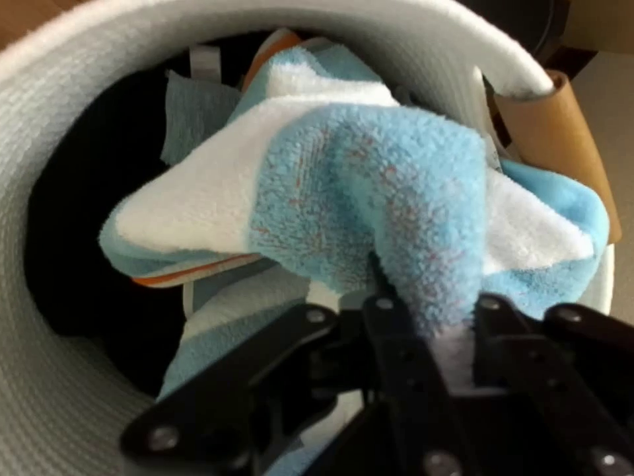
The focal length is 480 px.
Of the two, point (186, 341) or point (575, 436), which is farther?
point (186, 341)

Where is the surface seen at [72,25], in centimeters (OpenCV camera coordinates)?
(-9.2, -8.0, 18.5)

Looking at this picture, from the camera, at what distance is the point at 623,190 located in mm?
799

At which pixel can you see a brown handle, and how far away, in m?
[554,131], 0.247 m

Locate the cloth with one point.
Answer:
(363, 178)

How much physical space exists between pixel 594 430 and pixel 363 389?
5.3 cm

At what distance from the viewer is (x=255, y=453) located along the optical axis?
0.294 ft

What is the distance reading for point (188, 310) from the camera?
355 mm

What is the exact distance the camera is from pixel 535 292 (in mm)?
263

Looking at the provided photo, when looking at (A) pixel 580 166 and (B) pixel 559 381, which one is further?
(A) pixel 580 166

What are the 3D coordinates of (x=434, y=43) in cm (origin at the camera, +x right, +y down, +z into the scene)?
(6.4, -10.6, 26.3)

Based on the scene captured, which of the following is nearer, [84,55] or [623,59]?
[84,55]

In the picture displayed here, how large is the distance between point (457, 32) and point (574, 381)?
0.193 meters

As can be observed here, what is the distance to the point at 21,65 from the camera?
0.606ft

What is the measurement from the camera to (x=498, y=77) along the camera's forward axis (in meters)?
0.249

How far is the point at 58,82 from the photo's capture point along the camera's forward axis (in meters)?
0.233

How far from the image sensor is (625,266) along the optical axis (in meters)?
0.727

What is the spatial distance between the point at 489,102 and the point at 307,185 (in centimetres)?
18.2

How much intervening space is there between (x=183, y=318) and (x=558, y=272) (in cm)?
26.8
